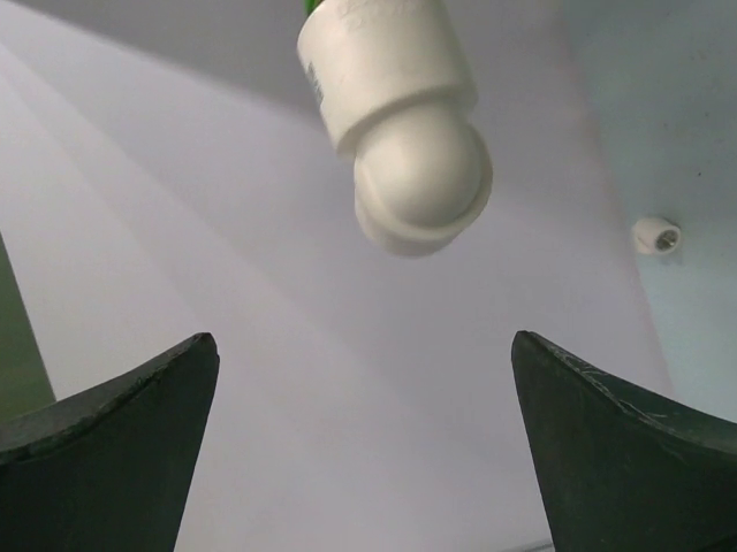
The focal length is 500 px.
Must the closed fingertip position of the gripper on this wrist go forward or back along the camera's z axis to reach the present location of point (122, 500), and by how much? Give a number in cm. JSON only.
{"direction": "back", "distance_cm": 5.7}

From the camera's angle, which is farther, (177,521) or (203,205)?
(203,205)

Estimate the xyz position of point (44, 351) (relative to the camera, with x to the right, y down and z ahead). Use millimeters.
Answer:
(-521, 121, 794)

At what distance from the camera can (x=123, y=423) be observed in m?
0.092

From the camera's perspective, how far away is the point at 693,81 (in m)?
0.458

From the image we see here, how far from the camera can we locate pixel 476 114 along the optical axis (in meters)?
0.723

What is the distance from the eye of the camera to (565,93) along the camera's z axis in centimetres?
70.6

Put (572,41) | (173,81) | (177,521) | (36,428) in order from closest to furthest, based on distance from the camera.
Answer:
(36,428)
(177,521)
(572,41)
(173,81)

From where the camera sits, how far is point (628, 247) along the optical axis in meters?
0.711

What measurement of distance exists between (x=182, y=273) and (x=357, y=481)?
42.5 cm

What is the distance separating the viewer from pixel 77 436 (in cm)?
7.8

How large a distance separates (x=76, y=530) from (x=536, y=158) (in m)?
0.734

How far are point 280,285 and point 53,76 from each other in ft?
1.570

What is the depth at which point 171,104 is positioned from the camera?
0.751 m

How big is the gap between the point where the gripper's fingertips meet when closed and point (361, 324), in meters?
0.608

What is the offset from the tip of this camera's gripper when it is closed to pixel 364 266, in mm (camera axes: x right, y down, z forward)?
(-5, -33, 598)

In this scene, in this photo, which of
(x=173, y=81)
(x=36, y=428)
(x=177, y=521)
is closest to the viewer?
(x=36, y=428)

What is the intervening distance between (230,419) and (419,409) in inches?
11.68

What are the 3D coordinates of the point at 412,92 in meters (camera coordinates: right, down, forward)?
(0.010, -0.039, 0.106)

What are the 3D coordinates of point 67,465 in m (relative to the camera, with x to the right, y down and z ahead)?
(-0.046, 0.029, 0.075)

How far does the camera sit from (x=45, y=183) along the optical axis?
2.541 ft

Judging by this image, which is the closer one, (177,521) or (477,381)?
(177,521)

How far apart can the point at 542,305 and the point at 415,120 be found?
676 millimetres

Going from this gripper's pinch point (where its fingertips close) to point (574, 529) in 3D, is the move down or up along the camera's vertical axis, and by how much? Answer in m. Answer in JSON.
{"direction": "down", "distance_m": 0.036}

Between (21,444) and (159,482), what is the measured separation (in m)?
0.047

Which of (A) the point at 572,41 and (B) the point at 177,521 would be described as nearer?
(B) the point at 177,521

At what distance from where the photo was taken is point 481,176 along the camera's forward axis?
0.378 ft
